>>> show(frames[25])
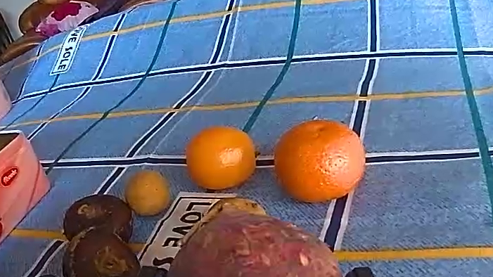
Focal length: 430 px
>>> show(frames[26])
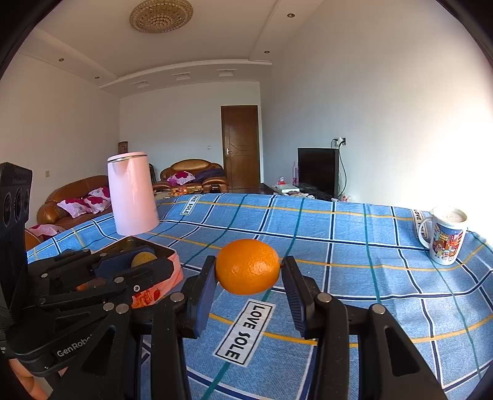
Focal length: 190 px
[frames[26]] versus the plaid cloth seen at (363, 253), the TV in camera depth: farther
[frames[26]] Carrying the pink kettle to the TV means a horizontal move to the right in the frame.
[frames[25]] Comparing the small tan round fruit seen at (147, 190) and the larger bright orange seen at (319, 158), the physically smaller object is the small tan round fruit.
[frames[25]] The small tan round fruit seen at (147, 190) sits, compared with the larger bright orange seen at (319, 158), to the left in the photo.
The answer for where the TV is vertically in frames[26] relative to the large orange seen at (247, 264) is up.
